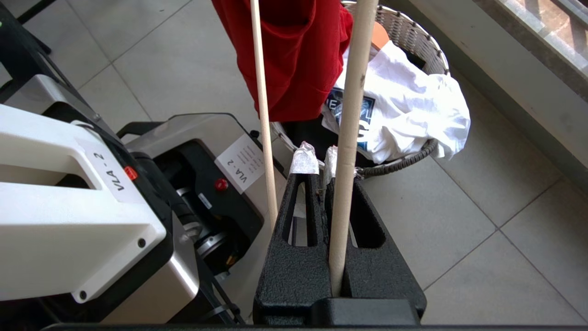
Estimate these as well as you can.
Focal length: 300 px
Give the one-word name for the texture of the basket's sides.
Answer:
woven
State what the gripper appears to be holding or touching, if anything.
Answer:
long thin wooden sticks
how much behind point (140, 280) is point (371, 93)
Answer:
21.7 centimeters
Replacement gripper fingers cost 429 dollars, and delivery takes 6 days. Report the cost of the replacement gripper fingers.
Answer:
429 dollars
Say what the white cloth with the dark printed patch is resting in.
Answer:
a woven basket
